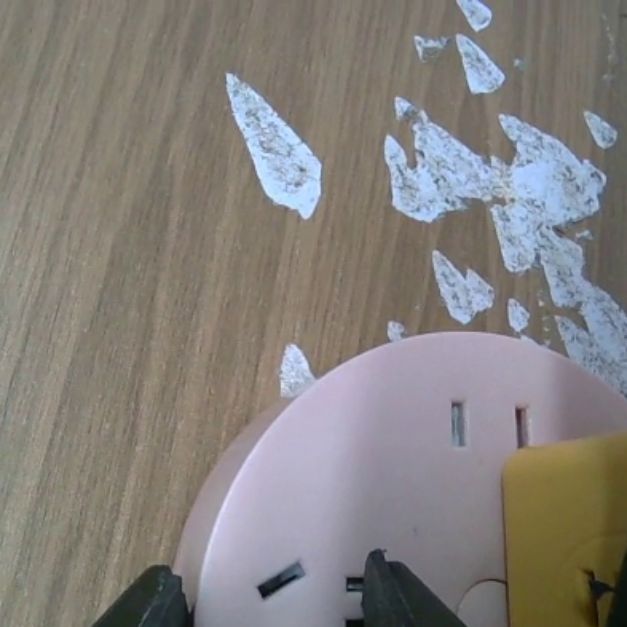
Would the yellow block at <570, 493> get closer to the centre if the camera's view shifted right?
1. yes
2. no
1
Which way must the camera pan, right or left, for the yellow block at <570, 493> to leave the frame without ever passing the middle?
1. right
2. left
2
